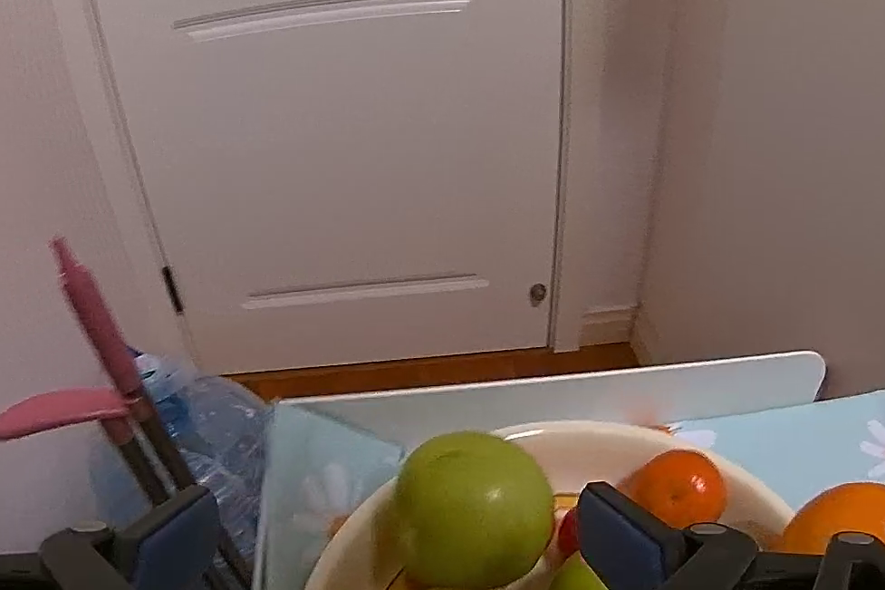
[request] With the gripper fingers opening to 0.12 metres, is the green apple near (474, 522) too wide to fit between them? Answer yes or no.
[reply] No
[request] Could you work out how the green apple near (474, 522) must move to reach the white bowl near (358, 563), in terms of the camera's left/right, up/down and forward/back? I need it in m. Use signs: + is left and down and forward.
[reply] [0.037, 0.029, 0.048]
